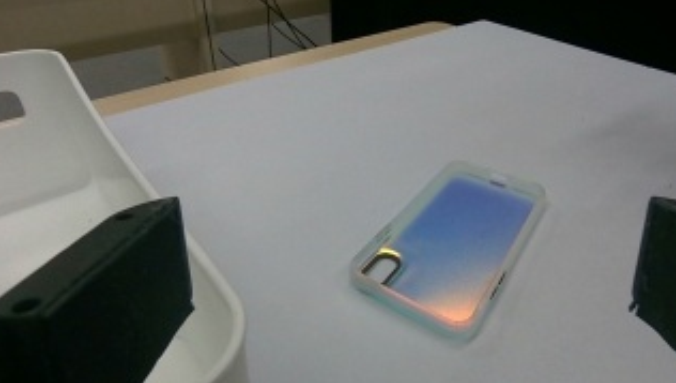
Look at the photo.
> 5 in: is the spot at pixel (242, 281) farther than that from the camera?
Yes.
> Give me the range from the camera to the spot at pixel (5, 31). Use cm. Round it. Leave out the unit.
147
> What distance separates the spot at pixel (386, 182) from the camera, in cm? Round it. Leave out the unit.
35
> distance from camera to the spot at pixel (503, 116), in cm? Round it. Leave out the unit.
44
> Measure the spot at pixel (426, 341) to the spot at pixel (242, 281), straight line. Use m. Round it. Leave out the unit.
0.11
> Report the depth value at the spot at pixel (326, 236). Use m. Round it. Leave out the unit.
0.30
